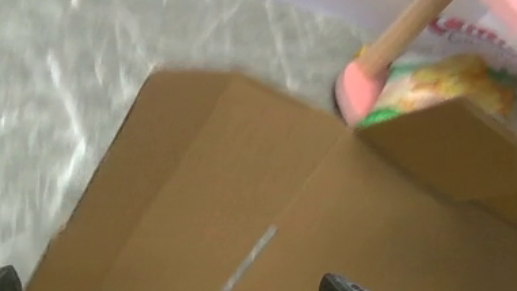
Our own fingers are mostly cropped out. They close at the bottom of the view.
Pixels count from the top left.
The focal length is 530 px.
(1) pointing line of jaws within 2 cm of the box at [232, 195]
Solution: No.
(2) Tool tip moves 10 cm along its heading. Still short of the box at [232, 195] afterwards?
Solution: No.
